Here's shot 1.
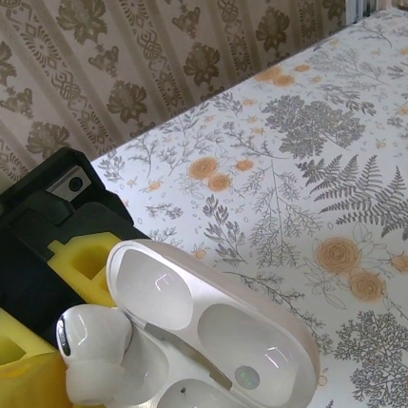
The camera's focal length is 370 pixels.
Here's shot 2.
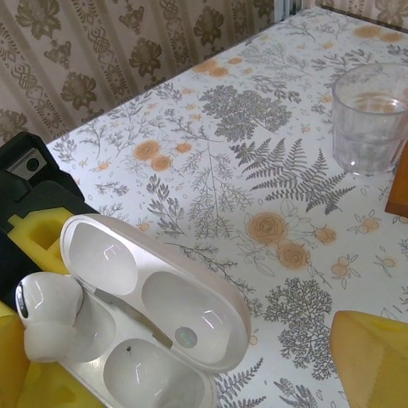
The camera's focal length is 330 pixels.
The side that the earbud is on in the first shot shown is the left.
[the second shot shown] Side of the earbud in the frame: left.
